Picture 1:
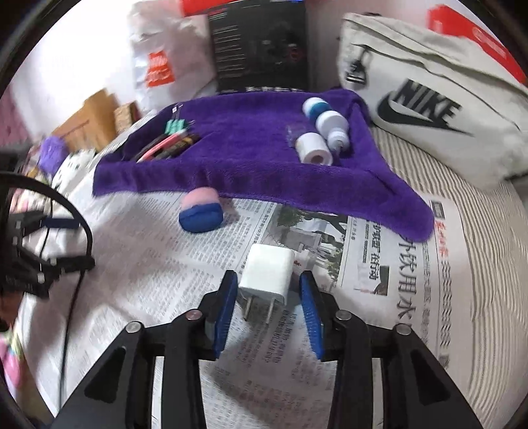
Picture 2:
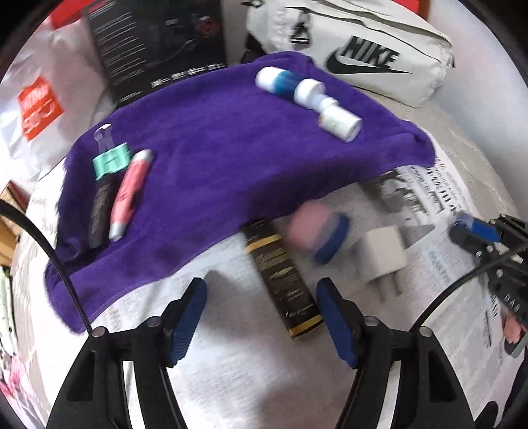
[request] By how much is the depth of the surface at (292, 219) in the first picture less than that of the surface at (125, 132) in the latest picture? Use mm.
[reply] 25
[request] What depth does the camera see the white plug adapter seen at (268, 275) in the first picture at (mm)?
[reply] 104
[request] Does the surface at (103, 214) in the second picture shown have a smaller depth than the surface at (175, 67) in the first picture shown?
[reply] Yes.
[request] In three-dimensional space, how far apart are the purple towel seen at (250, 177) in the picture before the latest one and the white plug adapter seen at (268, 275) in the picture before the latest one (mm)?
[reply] 81
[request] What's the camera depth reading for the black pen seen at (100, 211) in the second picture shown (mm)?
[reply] 133
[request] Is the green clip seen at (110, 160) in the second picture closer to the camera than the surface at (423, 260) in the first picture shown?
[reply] No.
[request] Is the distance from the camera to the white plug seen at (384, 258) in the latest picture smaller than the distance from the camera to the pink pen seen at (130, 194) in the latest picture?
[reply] Yes.
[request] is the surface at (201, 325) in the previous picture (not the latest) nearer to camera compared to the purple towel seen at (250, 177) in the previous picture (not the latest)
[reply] Yes.
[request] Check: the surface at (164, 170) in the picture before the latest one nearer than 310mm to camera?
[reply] Yes.
